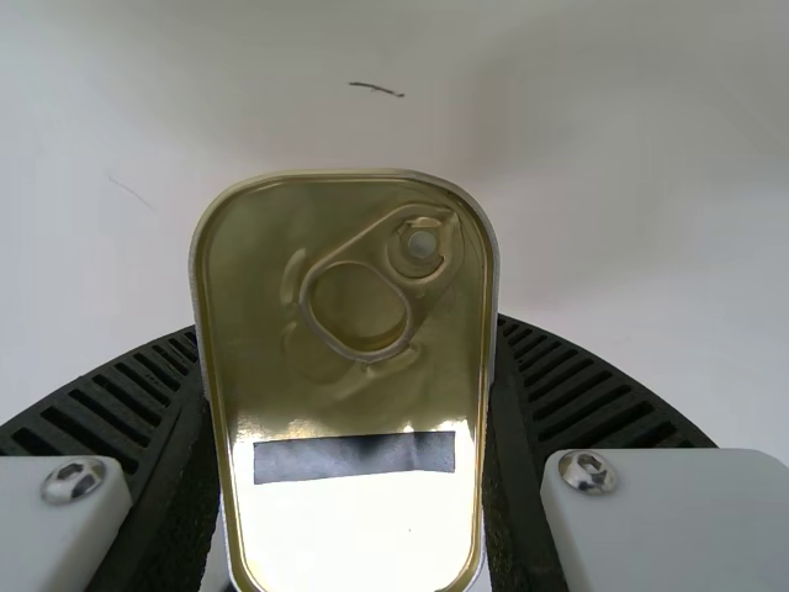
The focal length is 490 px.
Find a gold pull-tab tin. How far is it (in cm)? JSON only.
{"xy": [359, 395], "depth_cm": 9.0}
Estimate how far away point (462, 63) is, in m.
0.189
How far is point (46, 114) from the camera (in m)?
0.229
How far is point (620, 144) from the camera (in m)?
0.185
